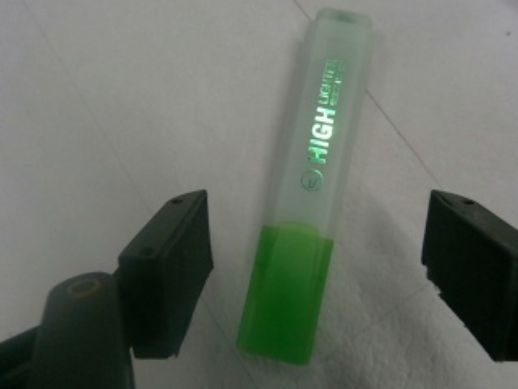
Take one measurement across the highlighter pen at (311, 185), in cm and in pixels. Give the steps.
Physical span ≈ 2.3 cm
Endpoints: (273, 177), (341, 191)
Apparent span = √((341 − 273)² + (191 − 177)²) = 69 px
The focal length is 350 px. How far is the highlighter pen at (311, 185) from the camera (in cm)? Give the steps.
Distance from the camera = focal length × physical span ÷ apparent span = 350 × 2.3 ÷ 69 = 11.7 cm
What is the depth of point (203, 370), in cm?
11.9
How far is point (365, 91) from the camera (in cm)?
13.1
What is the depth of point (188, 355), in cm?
12.0
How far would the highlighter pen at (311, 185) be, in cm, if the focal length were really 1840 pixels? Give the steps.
Distance from the camera = focal length × physical span ÷ apparent span = 1840 × 2.3 ÷ 69 = 61.3 cm
